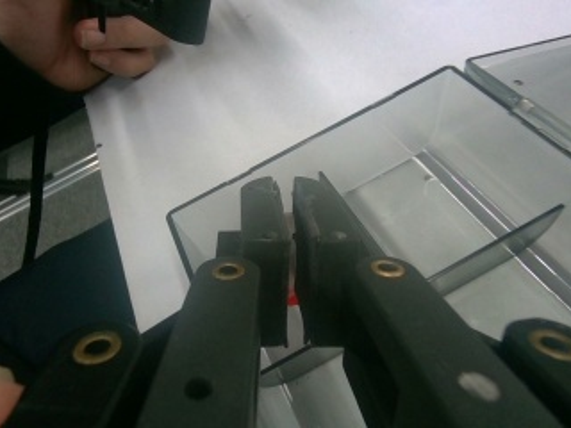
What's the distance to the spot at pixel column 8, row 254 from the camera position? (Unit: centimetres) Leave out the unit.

110.3

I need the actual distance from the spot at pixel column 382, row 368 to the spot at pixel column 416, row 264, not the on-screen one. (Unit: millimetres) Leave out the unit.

100

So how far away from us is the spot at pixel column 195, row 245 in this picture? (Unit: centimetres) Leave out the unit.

15.2

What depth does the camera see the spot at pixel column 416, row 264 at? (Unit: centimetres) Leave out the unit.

15.6

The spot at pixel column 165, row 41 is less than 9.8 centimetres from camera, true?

Nope

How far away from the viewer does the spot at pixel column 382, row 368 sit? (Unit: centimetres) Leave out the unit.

6.3

